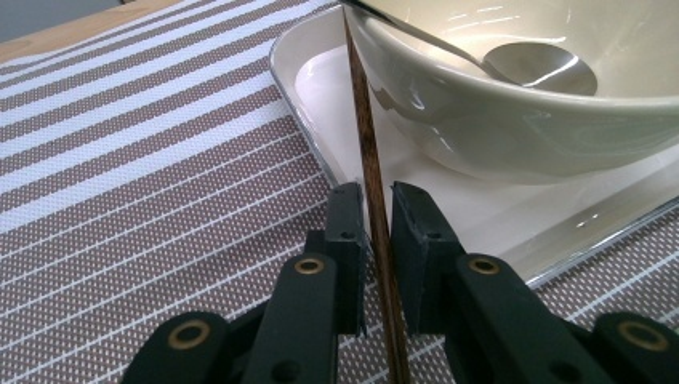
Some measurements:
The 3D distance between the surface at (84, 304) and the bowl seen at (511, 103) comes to 15.2 cm.
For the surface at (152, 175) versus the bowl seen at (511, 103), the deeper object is the surface at (152, 175).
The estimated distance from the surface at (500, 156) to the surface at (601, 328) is 5.1 cm.
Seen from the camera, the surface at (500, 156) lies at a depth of 9.3 cm.
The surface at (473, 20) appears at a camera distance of 14.8 cm.
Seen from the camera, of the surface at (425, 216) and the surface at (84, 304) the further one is the surface at (84, 304).
